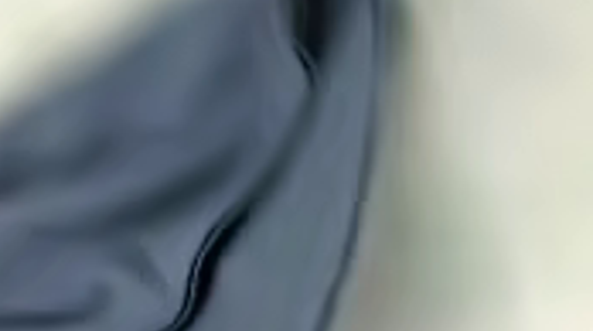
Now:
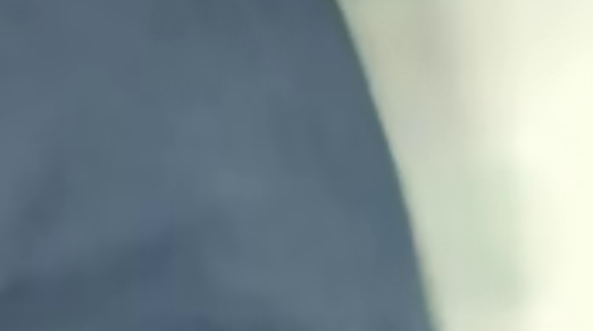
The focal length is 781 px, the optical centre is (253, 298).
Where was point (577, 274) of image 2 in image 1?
[556, 250]
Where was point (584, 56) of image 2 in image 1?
[533, 58]
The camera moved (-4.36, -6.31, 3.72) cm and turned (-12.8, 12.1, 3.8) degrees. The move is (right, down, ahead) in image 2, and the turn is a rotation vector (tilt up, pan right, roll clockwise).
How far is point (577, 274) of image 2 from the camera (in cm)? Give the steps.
Same point in image 1: (556, 250)
Lens distortion: small
With the camera's turn undone = (556, 250) rotated by (12.8, -12.1, -3.8) degrees = (377, 62)
Disparity in y = 62 - 274 = -212 px
Pixels from centre = 62 - 298 = -236 px
Depth = (focal length * move down - pixels from centre * move ahead) / disparity = (781 * (-6.31) - (-236) * 3.72) / (-212) = (-4928.11 - (-877.92)) / (-212) = -4050.19 / (-212) = 19.1 cm
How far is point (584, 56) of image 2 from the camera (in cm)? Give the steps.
Same point in image 1: (533, 58)
Lens distortion: small
With the camera's turn undone = (533, 58) rotated by (12.8, -12.1, -3.8) degrees = (353, -146)
Disparity in x = 353 - 584 = -231 px
Pixels from centre = 353 - 253 = 100 px
Depth = (focal length * move right - pixels from centre * move ahead) / disparity = (781 * (-4.36) - 100 * 3.72) / (-231) = (-3405.16 - 372) / (-231) = -3777.16 / (-231) = 16.4 cm
